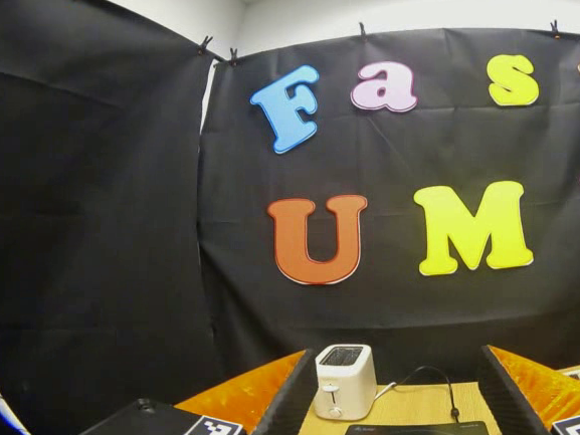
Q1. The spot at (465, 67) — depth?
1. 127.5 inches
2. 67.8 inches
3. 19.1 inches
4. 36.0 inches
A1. 4

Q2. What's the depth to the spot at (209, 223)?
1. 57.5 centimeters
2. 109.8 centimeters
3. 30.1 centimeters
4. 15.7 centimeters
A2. 2

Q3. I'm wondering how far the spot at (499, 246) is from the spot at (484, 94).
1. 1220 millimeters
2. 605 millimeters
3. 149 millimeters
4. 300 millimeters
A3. 2

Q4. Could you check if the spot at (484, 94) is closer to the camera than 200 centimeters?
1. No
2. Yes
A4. 2

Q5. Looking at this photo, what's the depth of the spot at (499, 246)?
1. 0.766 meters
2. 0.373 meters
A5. 1

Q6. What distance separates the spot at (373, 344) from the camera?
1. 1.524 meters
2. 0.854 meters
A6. 2

